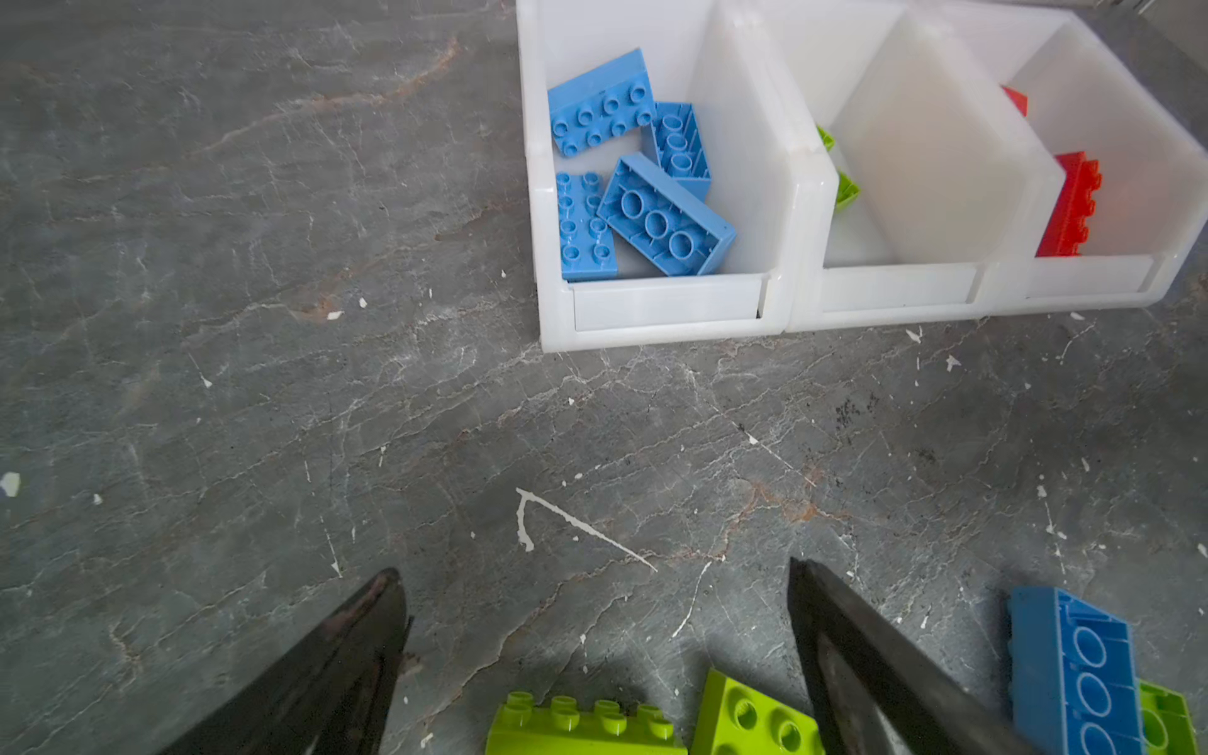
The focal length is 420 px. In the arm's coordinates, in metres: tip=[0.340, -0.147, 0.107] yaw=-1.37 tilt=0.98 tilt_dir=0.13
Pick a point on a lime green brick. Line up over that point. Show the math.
Lime green brick: at (560, 730)
Where the gripper would land: (578, 607)
Offset right in the picture ~ -0.007 m
Offset up in the picture ~ -0.032 m
Picture right, in the arm's axes = (cos(yaw), sin(yaw)) = (cos(-1.37), sin(-1.37)) = (0.199, -0.980)
Picture up, in the arm's axes = (-sin(yaw), cos(yaw)) = (0.980, 0.199)
Move = offset right * picture right + offset up * picture up = -0.007 * (0.199, -0.980) + (-0.032) * (0.980, 0.199) = (-0.033, 0.000) m
New position = tip + move = (0.340, -0.147) + (-0.033, 0.000) = (0.307, -0.147) m
Distance to move = sqrt((-0.033)**2 + 0.000**2) = 0.033 m
Lined up already (within 0.02 m)? 0.033 >= 0.02, so no
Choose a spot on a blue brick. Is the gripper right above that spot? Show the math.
Blue brick: at (601, 103)
Where the gripper would land: (578, 607)
Offset right in the picture ~ 0.007 m
Offset up in the picture ~ 0.238 m
Picture right, in the arm's axes = (cos(yaw), sin(yaw)) = (cos(-1.37), sin(-1.37)) = (0.199, -0.980)
Picture up, in the arm's axes = (-sin(yaw), cos(yaw)) = (0.980, 0.199)
Move = offset right * picture right + offset up * picture up = 0.007 * (0.199, -0.980) + 0.238 * (0.980, 0.199) = (0.235, 0.041) m
New position = tip + move = (0.340, -0.147) + (0.235, 0.041) = (0.575, -0.106) m
Distance to move = sqrt(0.235**2 + 0.041**2) = 0.239 m
Lined up (within 0.02 m)? 0.239 >= 0.02, so no
